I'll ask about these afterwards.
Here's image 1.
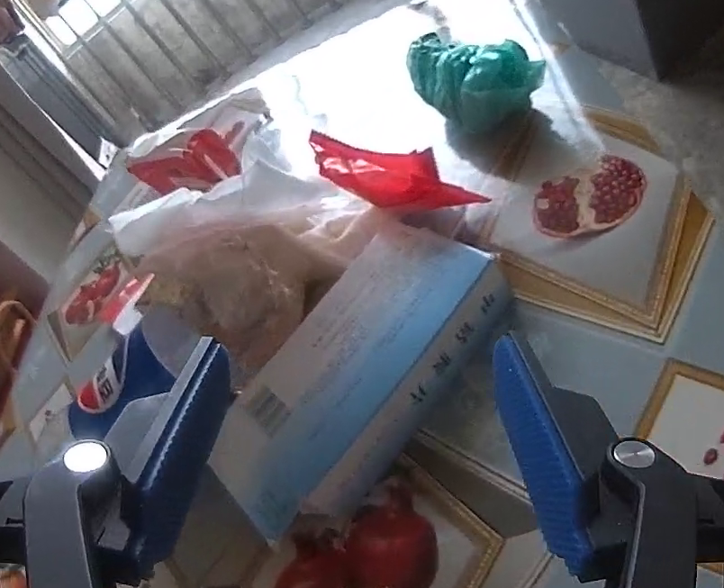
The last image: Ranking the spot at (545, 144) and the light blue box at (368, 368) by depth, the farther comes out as the spot at (545, 144).
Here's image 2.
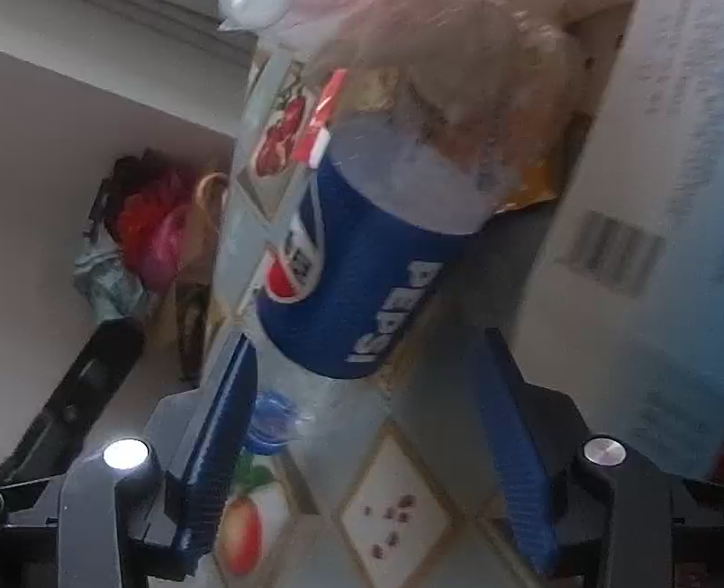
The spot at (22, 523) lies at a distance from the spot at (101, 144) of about 136.8 cm.
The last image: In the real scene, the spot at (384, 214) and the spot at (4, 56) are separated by 125.6 cm, point to point.
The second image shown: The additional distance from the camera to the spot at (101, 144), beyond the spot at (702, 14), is 112.4 cm.
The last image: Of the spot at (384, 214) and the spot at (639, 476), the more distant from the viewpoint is the spot at (384, 214).
